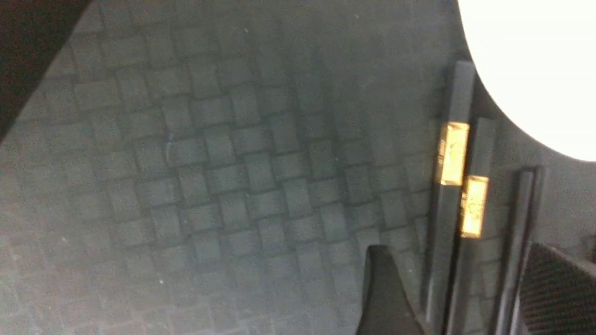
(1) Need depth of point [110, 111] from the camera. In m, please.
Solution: 0.130 meters
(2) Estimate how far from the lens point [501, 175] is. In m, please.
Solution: 0.151 meters
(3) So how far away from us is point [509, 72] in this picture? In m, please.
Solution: 0.135 meters
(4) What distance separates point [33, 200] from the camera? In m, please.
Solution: 0.129 meters
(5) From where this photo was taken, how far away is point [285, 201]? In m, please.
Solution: 0.142 meters
